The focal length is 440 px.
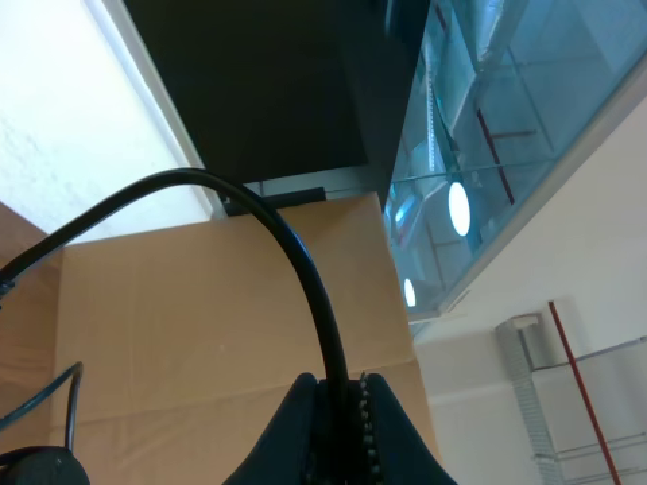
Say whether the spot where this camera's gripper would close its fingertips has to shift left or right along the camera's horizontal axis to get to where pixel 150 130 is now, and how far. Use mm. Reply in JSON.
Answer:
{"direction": "left", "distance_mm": 298}

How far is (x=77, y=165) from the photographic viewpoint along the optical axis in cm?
80.9

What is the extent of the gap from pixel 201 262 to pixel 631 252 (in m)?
1.95

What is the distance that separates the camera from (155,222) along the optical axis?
1056 millimetres

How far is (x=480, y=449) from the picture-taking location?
3268 millimetres

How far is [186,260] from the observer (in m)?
1.04

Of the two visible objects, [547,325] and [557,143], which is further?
[547,325]

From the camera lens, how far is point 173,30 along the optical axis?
0.65 meters

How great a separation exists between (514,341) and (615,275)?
123.4 cm

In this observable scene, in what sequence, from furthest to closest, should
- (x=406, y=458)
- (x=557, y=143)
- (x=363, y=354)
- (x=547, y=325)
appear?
(x=547, y=325) > (x=557, y=143) > (x=363, y=354) > (x=406, y=458)

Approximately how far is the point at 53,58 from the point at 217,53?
227 mm

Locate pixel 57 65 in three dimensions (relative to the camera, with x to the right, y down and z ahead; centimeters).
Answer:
(-36.4, -24.3, 61.0)

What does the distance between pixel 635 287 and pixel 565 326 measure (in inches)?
29.05

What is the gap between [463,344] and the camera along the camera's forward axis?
11.682 feet

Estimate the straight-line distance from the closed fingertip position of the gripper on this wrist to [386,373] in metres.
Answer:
0.86

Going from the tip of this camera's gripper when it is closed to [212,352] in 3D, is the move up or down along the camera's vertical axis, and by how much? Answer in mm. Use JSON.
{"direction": "down", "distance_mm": 204}

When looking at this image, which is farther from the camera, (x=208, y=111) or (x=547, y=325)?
(x=547, y=325)

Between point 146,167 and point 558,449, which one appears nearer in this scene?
point 146,167

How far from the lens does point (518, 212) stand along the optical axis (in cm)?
151.7

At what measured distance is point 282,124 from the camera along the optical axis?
34.98 inches

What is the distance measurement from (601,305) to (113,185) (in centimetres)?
285.0

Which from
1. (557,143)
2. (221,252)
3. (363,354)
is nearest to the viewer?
(363,354)

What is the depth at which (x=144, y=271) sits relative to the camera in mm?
1035

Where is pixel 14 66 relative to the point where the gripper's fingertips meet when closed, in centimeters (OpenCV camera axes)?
(-41.8, -27.0, 50.5)

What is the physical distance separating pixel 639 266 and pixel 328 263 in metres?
1.90

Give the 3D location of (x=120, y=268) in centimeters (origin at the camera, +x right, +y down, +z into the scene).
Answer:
(-47.4, 6.2, 104.1)

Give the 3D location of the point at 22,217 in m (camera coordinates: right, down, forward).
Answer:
(-0.628, -0.052, 0.932)
